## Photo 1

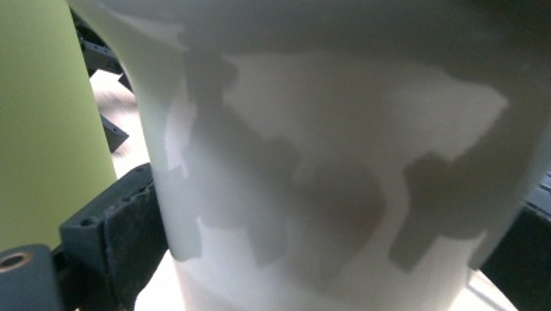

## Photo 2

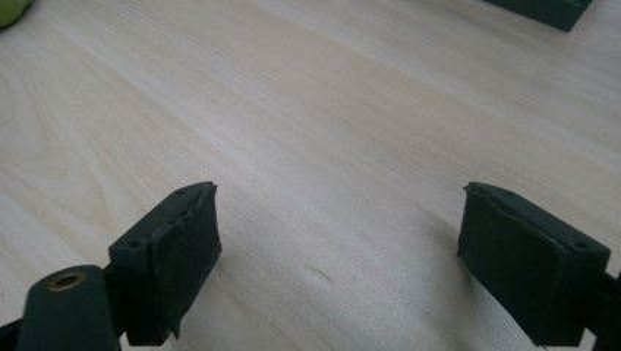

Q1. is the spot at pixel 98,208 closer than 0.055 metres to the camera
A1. no

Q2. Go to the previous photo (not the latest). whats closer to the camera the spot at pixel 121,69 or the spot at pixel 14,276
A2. the spot at pixel 14,276

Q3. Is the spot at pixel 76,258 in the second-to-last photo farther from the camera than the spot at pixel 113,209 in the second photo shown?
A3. no

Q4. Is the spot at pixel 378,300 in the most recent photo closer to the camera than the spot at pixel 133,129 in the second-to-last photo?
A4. yes

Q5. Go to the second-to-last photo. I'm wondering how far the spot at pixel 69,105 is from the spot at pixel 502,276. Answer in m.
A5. 0.157 metres

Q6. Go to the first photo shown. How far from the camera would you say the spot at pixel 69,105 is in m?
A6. 0.126 metres

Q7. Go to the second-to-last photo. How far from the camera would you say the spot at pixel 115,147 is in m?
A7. 0.251 metres

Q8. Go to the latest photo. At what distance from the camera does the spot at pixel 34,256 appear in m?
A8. 0.109 metres

